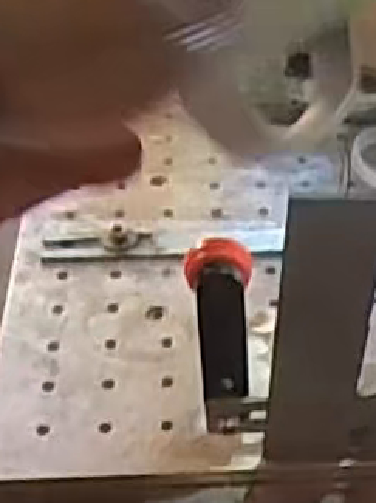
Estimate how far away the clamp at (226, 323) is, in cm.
38.1
